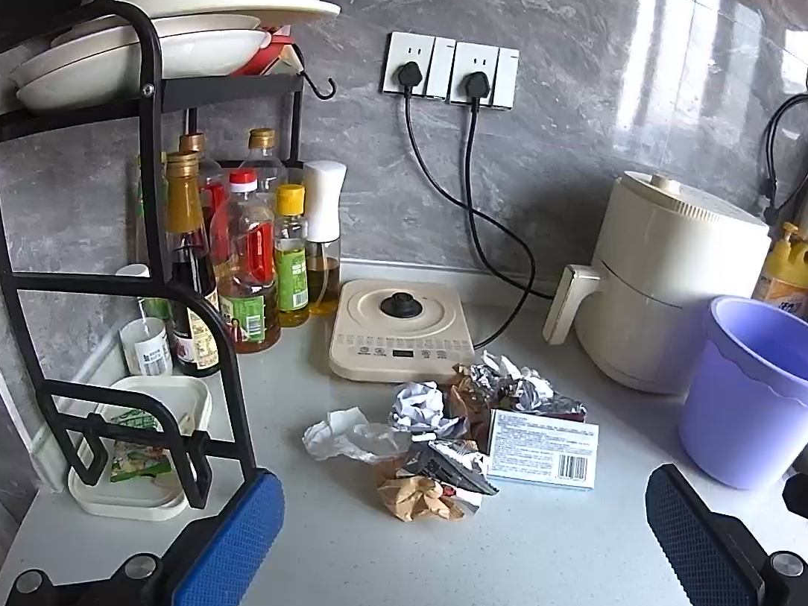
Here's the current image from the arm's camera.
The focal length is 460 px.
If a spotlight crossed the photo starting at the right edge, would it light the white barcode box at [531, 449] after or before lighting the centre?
before
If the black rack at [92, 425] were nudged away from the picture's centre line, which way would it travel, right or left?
left
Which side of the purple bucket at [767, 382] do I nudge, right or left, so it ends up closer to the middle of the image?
right
